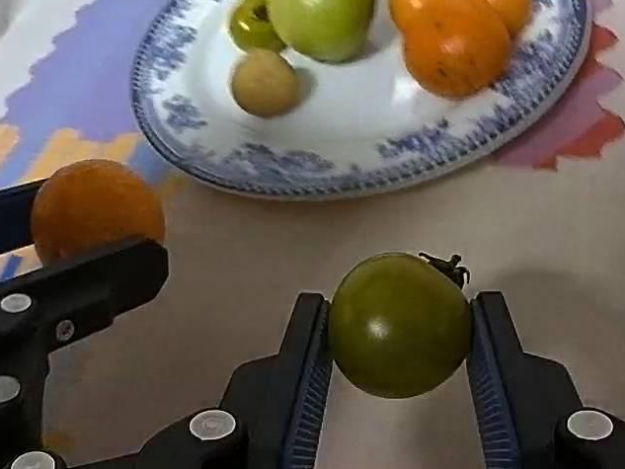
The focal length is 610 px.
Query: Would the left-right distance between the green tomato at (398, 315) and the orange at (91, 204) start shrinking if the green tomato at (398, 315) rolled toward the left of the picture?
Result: Yes
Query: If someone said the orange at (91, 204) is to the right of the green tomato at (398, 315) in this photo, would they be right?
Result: No
